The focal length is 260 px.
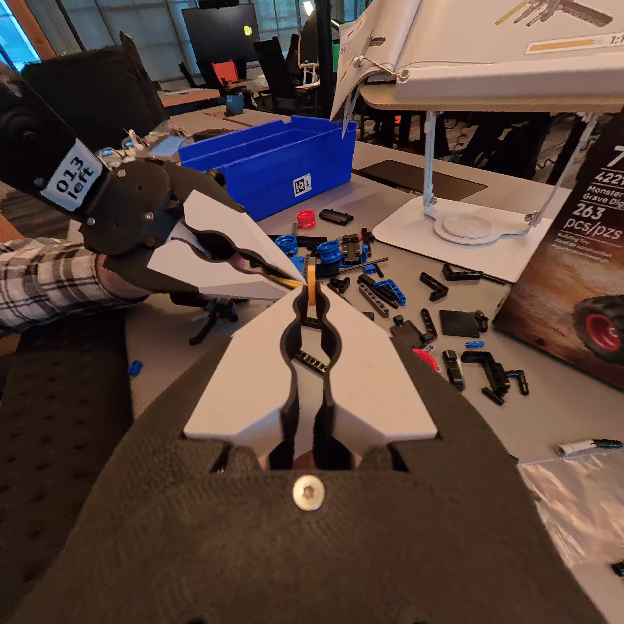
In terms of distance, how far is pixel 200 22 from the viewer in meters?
4.605

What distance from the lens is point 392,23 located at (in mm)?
280

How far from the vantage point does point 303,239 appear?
39.6 cm

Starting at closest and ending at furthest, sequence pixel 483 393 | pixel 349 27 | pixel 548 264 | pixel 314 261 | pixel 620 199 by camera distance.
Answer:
pixel 620 199 < pixel 548 264 < pixel 483 393 < pixel 314 261 < pixel 349 27

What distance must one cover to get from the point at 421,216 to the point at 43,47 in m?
5.295

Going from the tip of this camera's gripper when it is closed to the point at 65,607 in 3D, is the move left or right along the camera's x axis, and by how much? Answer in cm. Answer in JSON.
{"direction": "left", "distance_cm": 3.6}

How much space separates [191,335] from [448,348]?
265 millimetres

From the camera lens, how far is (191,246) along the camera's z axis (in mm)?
173

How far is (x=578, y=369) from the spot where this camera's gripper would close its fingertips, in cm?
23.5

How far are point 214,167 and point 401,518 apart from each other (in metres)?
0.649

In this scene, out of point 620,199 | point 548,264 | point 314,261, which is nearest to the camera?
point 620,199

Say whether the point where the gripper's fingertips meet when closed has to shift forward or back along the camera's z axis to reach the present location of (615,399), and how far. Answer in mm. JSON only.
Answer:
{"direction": "forward", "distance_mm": 43}

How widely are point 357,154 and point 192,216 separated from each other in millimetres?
650

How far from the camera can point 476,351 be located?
22.8 cm

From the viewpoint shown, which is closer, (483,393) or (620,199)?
(620,199)

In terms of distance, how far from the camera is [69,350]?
0.264 meters

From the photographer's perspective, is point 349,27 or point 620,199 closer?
point 620,199

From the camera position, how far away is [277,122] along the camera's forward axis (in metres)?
0.594

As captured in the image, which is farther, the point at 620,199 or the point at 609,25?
the point at 609,25

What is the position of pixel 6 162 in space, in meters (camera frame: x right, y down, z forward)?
(-0.145, -0.071, 0.125)

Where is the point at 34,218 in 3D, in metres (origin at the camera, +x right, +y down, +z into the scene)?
(-2.971, -1.002, 2.807)

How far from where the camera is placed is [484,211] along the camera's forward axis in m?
0.401

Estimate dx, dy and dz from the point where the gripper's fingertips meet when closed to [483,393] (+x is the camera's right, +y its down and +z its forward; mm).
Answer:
(136, 80, 56)

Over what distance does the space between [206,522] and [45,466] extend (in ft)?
0.766

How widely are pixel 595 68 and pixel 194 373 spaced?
0.331m

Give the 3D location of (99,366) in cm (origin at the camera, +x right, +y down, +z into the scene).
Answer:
(-20.2, 5.2, 24.9)

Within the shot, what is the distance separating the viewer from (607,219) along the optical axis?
154mm
